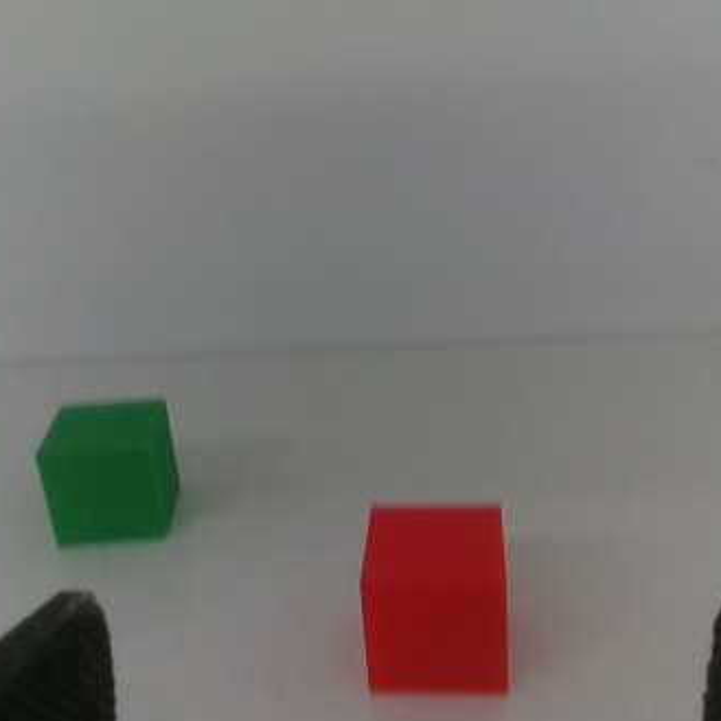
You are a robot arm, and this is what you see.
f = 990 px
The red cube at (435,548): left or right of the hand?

Right.

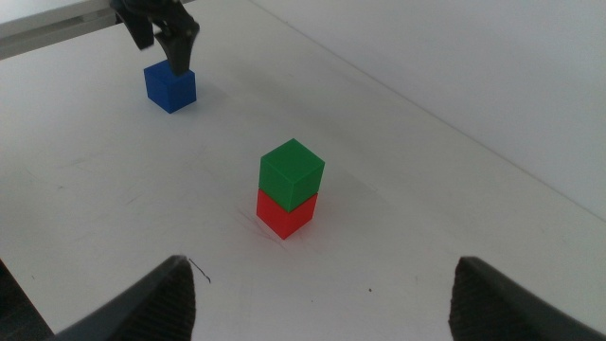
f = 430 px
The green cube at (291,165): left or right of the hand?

Left.

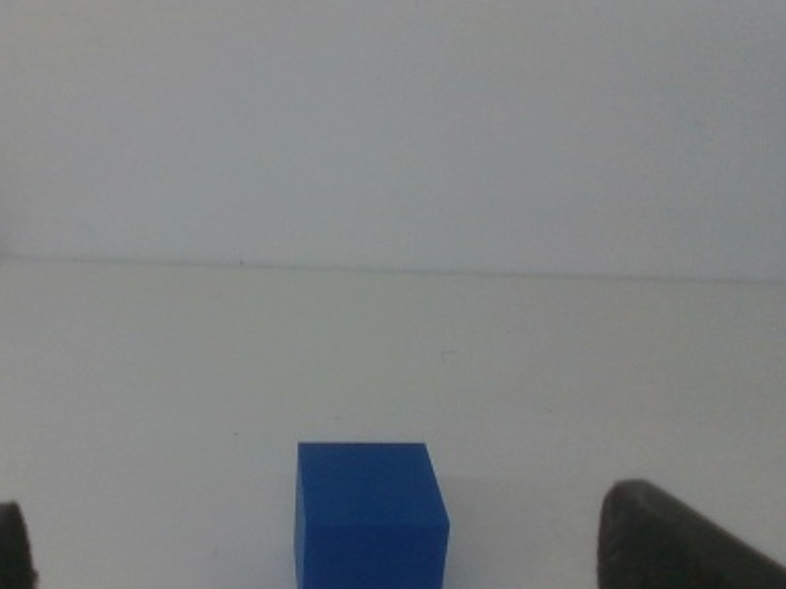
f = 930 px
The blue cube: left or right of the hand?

Right.

